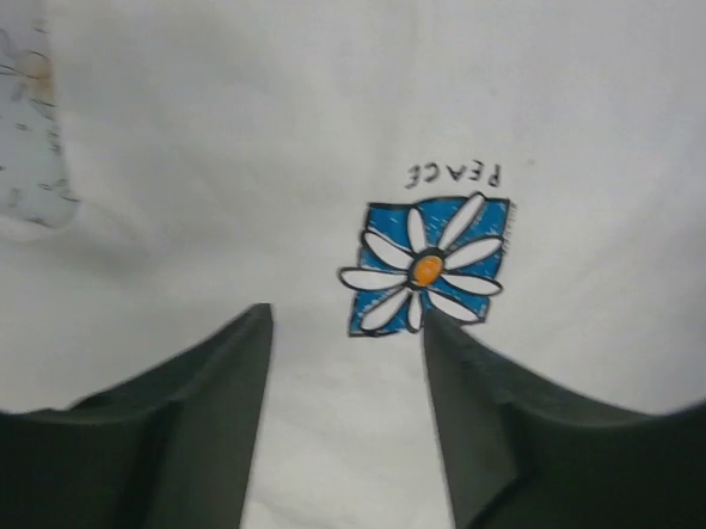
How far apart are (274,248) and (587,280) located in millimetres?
170

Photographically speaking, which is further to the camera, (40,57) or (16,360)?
(16,360)

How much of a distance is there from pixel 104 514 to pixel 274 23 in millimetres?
158

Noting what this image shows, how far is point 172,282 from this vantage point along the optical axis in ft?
0.630

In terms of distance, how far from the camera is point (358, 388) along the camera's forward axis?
9.53 inches

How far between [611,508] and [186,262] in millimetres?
171

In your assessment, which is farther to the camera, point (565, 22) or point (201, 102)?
point (565, 22)

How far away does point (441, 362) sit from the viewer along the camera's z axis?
122 millimetres

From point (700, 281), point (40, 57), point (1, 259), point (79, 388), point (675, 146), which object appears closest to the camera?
point (40, 57)

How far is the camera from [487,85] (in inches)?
7.62

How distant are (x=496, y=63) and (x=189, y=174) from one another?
0.429 ft

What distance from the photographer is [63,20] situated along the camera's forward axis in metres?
0.148

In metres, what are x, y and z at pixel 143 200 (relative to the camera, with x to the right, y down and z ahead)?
(-0.079, -0.024, 0.176)

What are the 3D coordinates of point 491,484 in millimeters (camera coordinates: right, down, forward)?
(24, 38, 81)

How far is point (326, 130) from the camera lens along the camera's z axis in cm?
18.4

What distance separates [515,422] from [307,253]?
144mm

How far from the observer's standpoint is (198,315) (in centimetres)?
20.1

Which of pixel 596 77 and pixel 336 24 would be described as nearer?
pixel 336 24

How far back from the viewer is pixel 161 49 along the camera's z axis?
0.518 ft

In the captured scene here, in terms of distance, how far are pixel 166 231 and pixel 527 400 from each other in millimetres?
151

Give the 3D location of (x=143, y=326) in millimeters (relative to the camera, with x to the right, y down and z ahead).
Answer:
(-88, 26, 196)

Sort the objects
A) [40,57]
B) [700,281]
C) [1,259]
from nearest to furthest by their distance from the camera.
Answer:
1. [40,57]
2. [1,259]
3. [700,281]

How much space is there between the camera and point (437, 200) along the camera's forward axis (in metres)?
0.209
